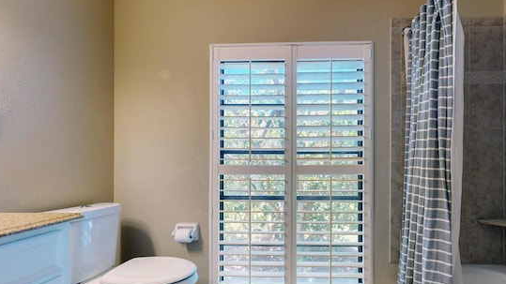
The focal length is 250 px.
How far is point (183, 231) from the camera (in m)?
1.831
